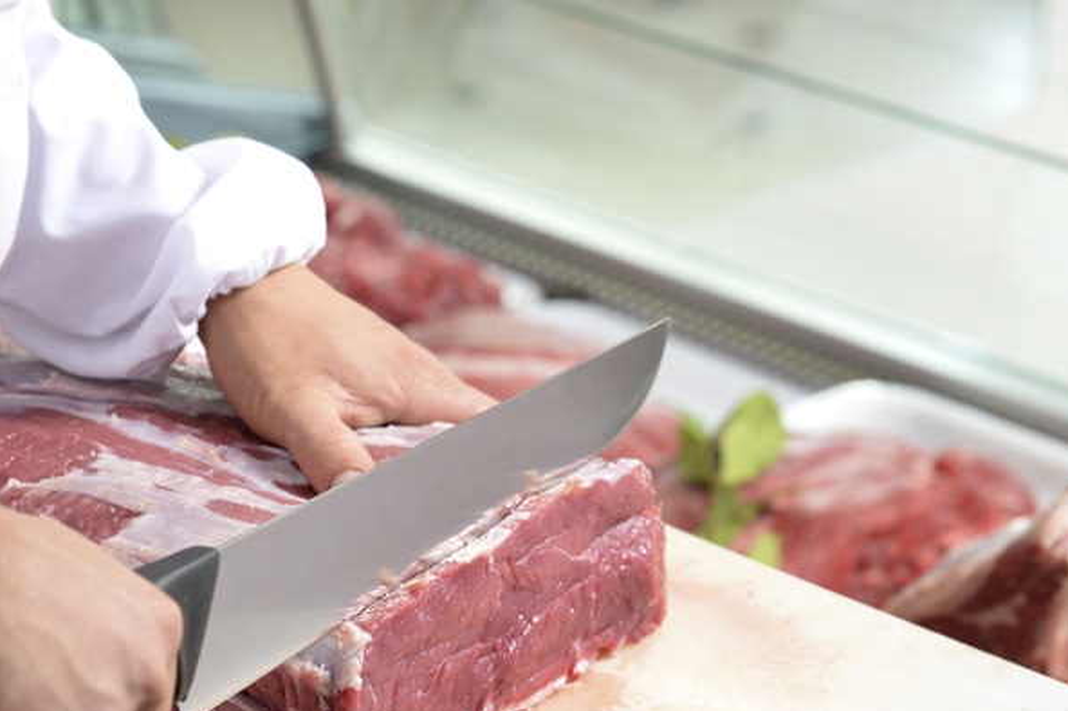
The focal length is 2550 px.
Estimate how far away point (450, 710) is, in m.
0.976
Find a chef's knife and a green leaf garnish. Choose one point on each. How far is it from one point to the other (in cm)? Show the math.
Chef's knife: at (327, 549), depth ≈ 91.4 cm
Green leaf garnish: at (733, 470), depth ≈ 142.1 cm
Gap in the image plane ≈ 21.6 cm
Depth gap = 142.1 − 91.4 = 50.7 cm
Distance = √(gap in the image plane² + depth gap²) = √(21.6² + 50.7²) = 55.1 cm
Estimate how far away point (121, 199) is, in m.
1.002
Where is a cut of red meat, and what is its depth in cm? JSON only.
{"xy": [390, 643], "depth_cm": 94.2}
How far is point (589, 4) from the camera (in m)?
1.767
